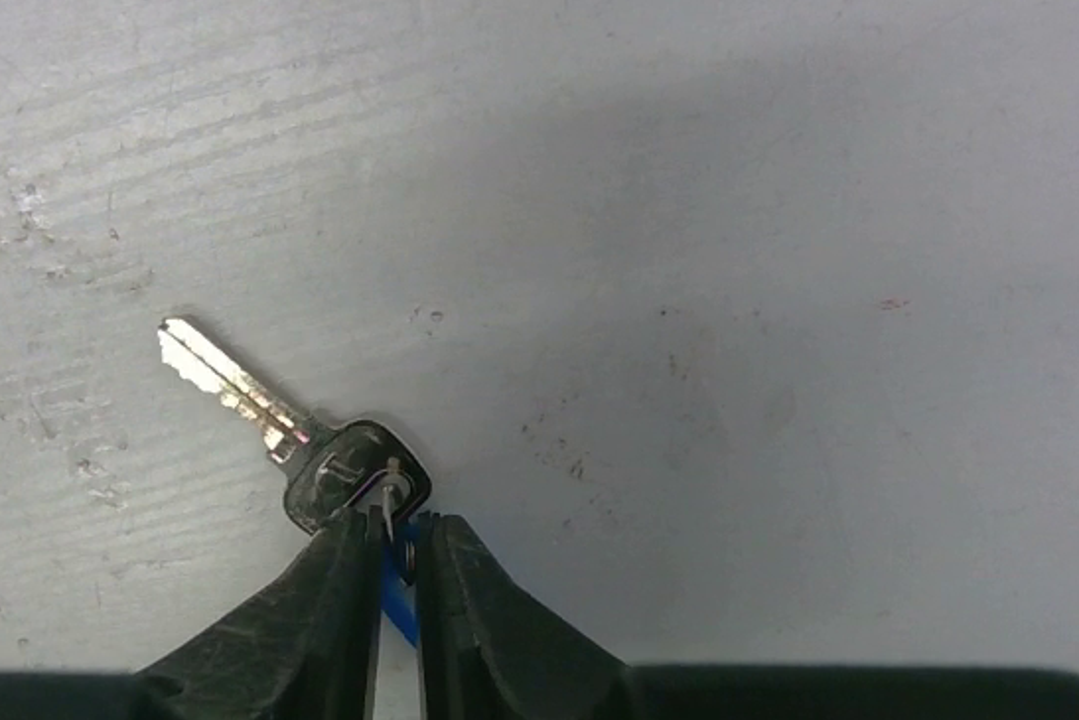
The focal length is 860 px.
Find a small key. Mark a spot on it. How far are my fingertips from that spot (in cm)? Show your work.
Where the fingertips would meet: at (396, 523), depth ≈ 14.9 cm
Small key: at (348, 460), depth ≈ 14.9 cm
Forward = object depth - fingertip depth = 14.9 - 14.9 = 0.0 cm
Right of the fingertips ≈ -0.8 cm
Down from the fingertips ≈ -1.1 cm
Distance = √(forward² + right² + down²) = √(0.0² + (-0.8)² + (-1.1)²) = 1.4 cm
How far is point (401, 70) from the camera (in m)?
0.135
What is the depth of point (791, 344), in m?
0.147
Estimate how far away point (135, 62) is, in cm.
13.4
